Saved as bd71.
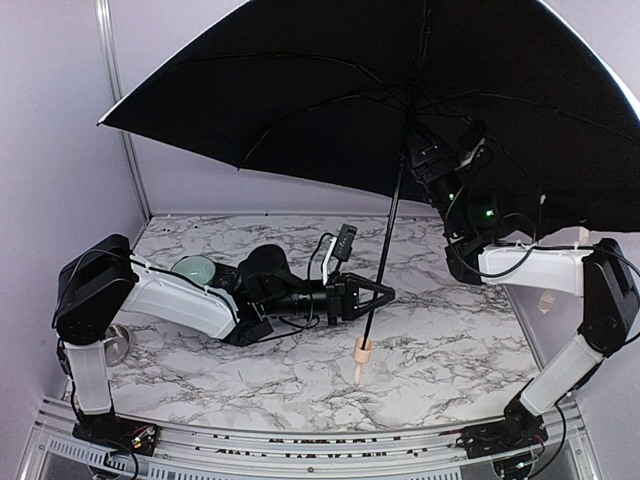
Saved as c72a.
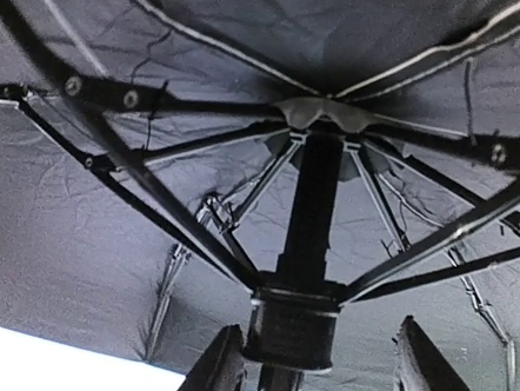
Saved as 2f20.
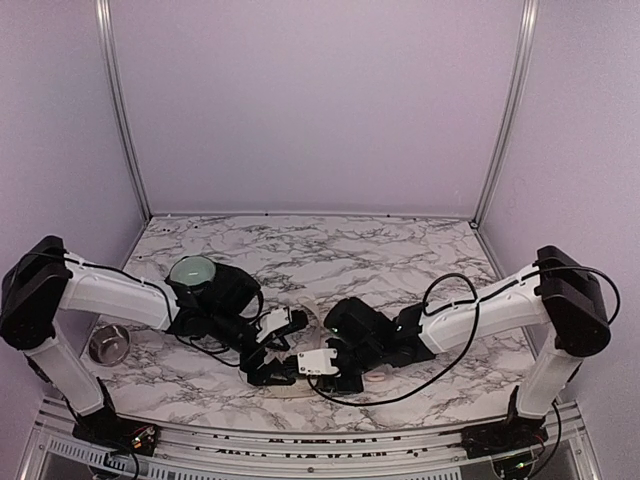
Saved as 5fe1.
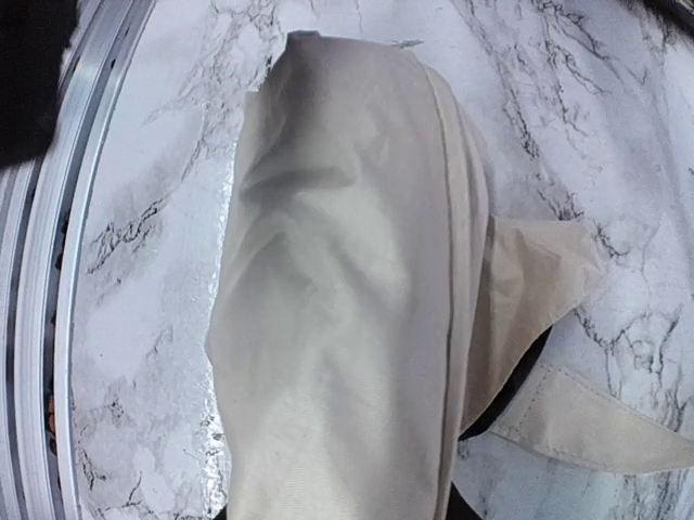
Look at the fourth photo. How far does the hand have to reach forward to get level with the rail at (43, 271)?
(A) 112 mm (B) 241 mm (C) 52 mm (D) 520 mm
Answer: C
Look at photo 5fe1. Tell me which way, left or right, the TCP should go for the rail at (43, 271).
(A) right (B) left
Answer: B
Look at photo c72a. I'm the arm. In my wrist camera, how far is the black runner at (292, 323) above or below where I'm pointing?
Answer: Up by 6 mm.
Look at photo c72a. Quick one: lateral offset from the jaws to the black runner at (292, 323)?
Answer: Left by 7 mm.
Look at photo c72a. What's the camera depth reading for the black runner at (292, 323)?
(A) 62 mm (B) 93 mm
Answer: B
